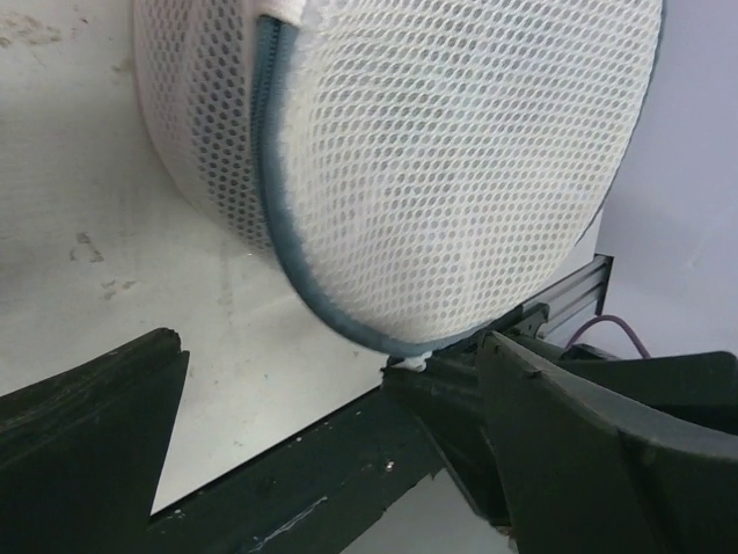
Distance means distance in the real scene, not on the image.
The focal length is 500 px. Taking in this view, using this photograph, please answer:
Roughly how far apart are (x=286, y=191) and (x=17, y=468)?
80mm

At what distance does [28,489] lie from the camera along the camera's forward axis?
0.074 m

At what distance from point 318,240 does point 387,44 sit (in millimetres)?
54

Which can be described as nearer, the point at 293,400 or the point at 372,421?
the point at 293,400

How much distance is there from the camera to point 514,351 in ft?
0.396

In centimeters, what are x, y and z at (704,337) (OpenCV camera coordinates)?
(44.3, 8.0, 67.6)

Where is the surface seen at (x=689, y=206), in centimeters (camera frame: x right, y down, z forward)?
(40.5, -8.9, 64.9)

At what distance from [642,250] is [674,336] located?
12.6 centimetres

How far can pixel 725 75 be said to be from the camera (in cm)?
59.3

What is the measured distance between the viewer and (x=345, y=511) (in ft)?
1.274

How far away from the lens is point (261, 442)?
0.988ft

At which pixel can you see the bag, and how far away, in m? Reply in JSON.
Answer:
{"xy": [437, 151], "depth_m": 0.152}

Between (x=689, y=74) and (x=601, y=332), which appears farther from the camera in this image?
(x=601, y=332)

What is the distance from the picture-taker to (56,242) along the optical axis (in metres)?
0.186

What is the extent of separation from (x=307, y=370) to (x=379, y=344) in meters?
0.158

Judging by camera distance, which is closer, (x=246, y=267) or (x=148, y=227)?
(x=148, y=227)

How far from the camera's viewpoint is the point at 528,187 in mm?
180

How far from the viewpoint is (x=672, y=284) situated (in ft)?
2.251
